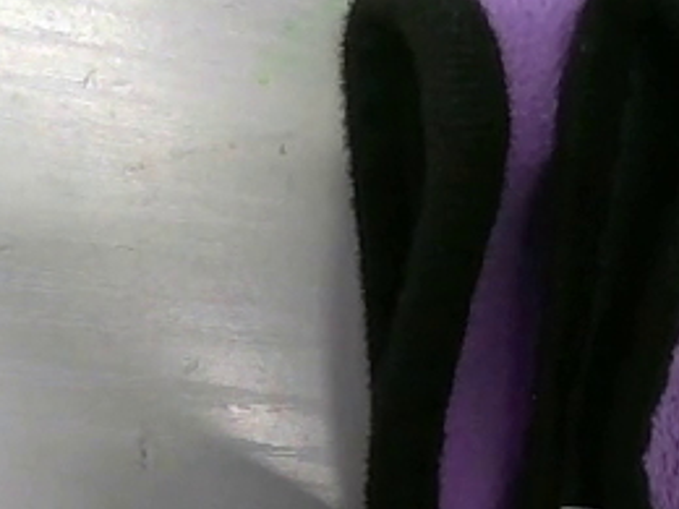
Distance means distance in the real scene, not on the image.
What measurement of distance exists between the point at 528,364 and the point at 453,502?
22mm

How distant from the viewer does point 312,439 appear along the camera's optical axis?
14.3 centimetres

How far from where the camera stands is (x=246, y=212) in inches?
5.37

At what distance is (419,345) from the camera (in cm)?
12.9

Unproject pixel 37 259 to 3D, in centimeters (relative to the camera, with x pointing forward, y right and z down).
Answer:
(12.8, -3.7, 0.1)

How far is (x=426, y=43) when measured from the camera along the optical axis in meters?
0.122

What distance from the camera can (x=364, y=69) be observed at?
0.130m

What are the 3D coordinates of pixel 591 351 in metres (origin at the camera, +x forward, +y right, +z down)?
(0.131, 0.033, 0.013)

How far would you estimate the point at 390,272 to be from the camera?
0.438 ft

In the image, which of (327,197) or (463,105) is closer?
(463,105)

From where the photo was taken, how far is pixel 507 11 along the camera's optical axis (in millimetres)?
128

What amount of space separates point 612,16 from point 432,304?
40mm

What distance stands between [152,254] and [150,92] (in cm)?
2.0

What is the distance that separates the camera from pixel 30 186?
0.415ft

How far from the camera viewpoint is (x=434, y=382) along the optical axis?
130 mm

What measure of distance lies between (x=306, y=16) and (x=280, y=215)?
25 mm

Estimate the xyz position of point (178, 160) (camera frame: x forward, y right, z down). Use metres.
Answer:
(0.132, -0.020, -0.011)

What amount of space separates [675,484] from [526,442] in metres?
0.029

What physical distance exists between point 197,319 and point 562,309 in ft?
0.157
